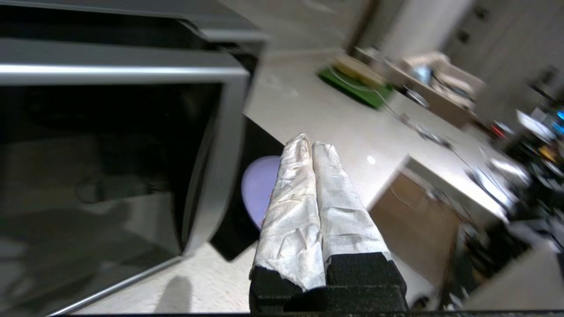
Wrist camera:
The photo places the spot at pixel column 545, row 227 at a depth of 0.57 meters.
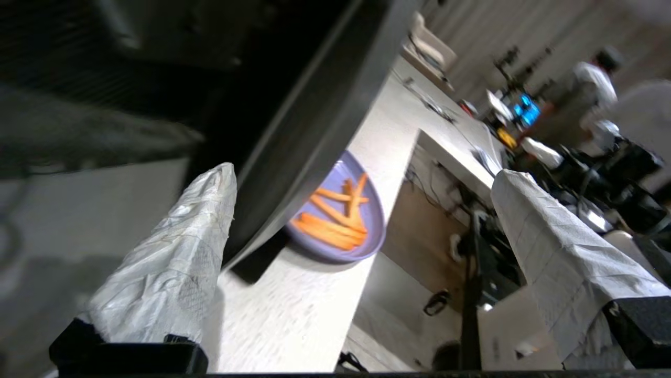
The photo places the spot at pixel column 140, row 345 at a depth of 0.06 meters.
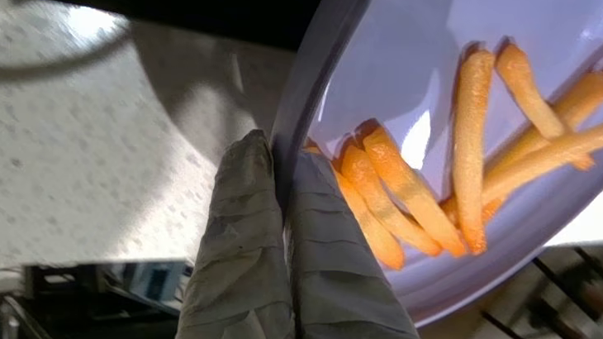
The photo places the spot at pixel column 427, row 172 at a depth of 0.19 meters.
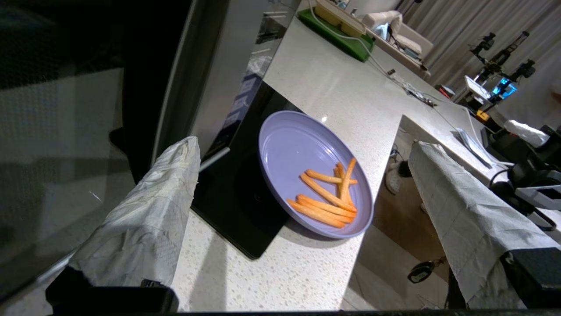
The photo places the spot at pixel column 33, row 279 at a depth of 0.19 meters.
